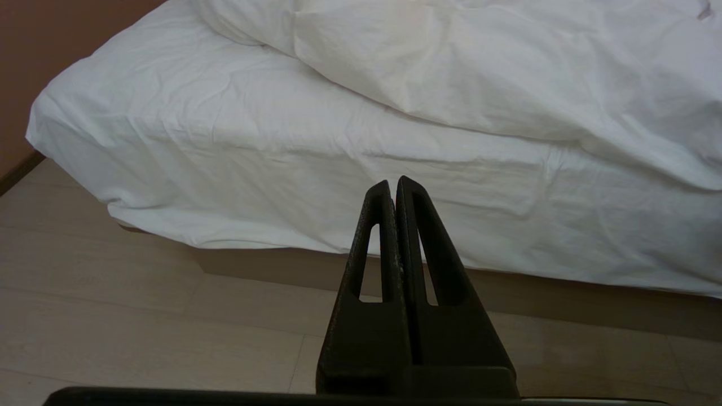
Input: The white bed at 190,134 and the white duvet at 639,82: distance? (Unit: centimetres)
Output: About 66.3 cm.
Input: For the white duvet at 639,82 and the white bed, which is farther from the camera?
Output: The white bed.
